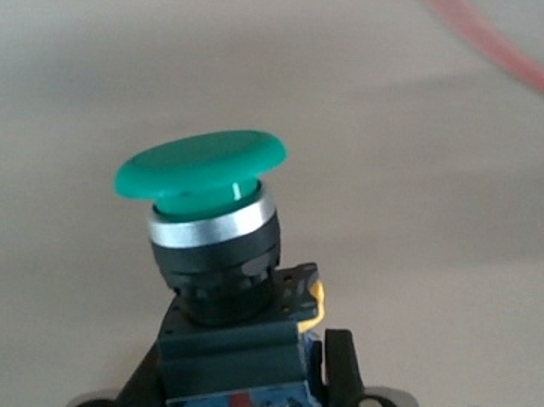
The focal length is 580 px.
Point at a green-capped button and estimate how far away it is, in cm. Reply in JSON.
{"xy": [194, 177], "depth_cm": 12.3}
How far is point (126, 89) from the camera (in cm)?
23.0
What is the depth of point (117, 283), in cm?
25.8
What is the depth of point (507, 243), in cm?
23.7
